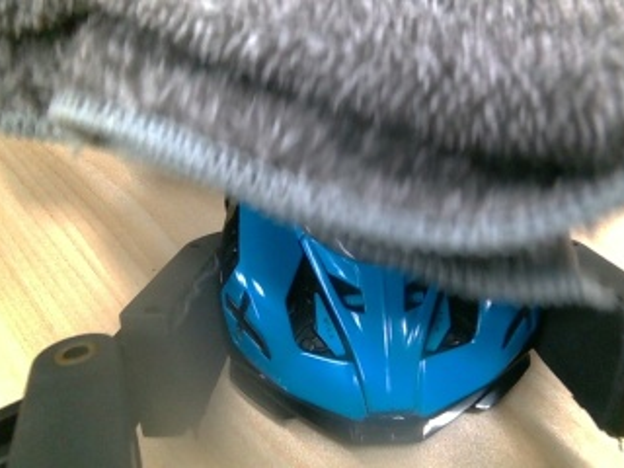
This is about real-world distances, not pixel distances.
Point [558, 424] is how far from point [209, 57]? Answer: 10.2 cm
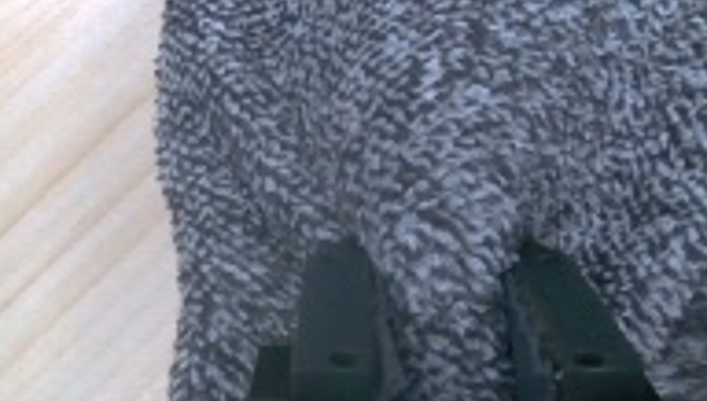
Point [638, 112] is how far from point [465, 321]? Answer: 4.1 cm
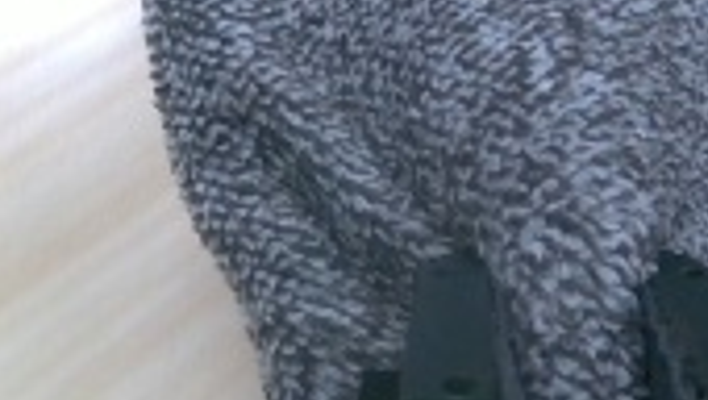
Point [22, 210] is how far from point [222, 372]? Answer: 6.1 cm
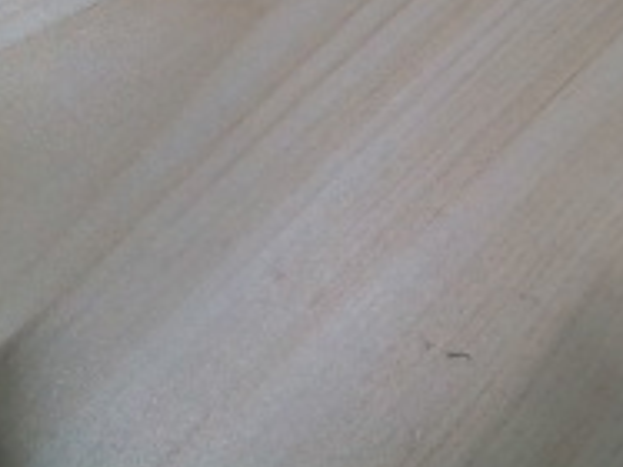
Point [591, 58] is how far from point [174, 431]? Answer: 9.5 cm
